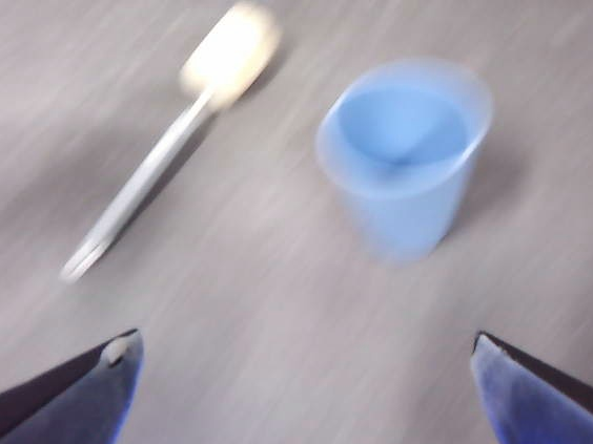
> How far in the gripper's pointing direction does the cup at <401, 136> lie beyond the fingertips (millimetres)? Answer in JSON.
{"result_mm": 192}
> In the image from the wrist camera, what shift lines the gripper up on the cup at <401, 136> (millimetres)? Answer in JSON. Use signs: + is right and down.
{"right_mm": 58, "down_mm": -31}
